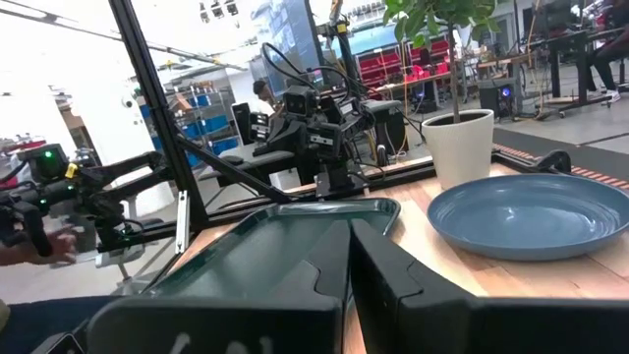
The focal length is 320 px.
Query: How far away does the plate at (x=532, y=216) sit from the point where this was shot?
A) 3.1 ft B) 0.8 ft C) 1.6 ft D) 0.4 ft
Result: C
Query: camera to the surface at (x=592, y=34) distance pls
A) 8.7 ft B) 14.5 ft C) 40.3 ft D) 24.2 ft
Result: B
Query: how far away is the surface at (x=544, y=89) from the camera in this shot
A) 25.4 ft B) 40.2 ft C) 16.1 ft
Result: C
